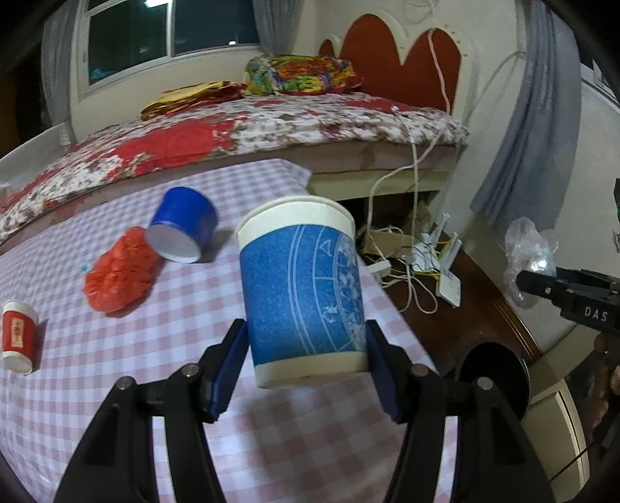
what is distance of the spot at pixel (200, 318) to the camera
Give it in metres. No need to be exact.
About 0.21 m
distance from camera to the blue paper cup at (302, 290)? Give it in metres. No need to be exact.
About 0.10 m
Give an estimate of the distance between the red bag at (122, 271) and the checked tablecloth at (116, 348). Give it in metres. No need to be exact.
About 0.08 m
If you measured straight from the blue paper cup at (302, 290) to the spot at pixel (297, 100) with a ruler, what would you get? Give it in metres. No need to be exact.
About 1.03 m
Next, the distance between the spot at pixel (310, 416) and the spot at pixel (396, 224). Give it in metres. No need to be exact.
About 1.00 m
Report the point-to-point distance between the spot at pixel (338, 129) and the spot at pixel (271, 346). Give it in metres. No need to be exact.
About 0.57 m
